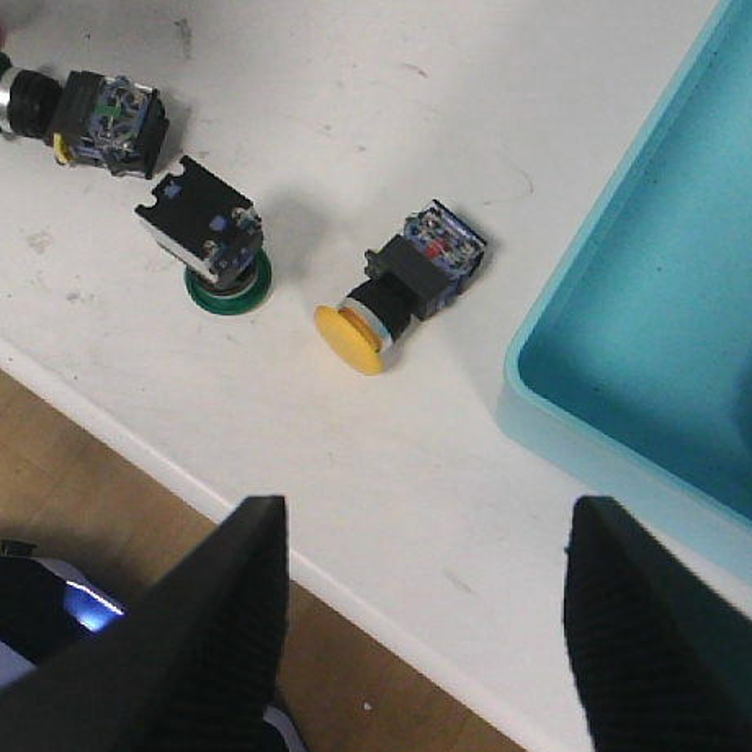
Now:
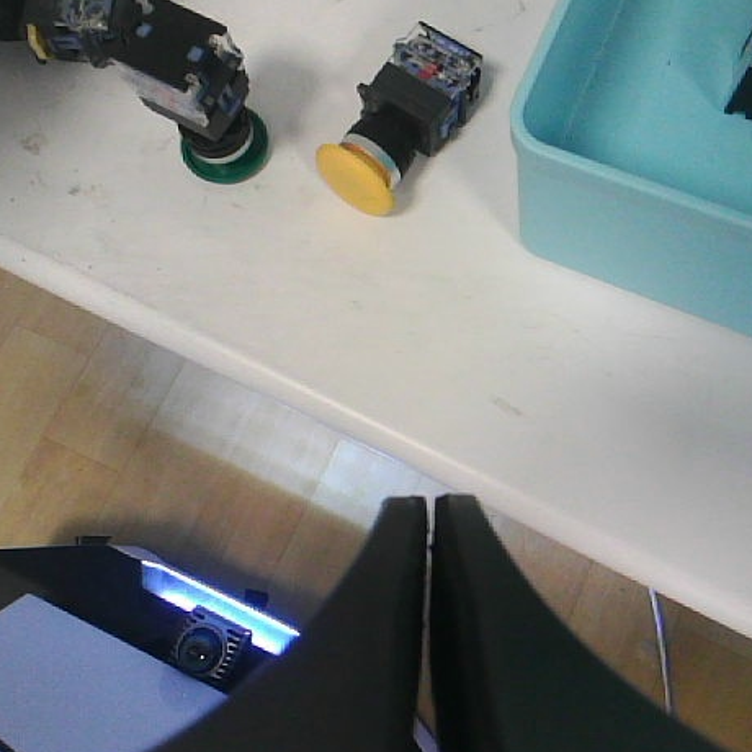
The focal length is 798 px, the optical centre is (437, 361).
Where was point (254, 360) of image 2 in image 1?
[222, 498]
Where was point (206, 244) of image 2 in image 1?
[195, 372]
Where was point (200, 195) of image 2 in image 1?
[196, 322]
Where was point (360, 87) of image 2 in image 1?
[368, 253]
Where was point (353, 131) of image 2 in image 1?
[353, 296]
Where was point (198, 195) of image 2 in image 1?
[194, 322]
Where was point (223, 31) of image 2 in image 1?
[248, 205]
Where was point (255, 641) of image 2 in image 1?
hidden
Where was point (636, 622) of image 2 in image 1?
hidden
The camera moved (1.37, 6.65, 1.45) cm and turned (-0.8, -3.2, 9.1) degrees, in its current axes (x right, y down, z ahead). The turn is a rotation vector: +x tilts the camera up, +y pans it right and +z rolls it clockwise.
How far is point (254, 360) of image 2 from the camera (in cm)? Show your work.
Match in image 1: (222, 498)
Lens distortion: small
Corrected for the turn = (222, 498) rotated by (0.8, 3.2, -9.1) degrees = (292, 513)
Shift in y = 513 − 360 = 153 px
Pixels from centre = 513 − 361 = 152 px
Depth = (focal length × move down − pixels from centre × move ahead) / shift = (798 × 6.65 − 152 × 1.45) / 153 = (5306.7 − 220.4) / 153 = 5086.3 / 153 = 33.2 cm
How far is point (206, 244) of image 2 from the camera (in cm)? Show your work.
Match in image 1: (195, 372)
Lens distortion: small
Corrected for the turn = (195, 372) rotated by (0.8, 3.2, -9.1) degrees = (247, 395)
Shift in y = 395 − 244 = 151 px
Pixels from centre = 395 − 361 = 34 px
Depth = (focal length × move down − pixels from centre × move ahead) / shift = (798 × 6.65 − 34 × 1.45) / 151 = (5306.7 − 49.3) / 151 = 5257.4 / 151 = 34.8 cm
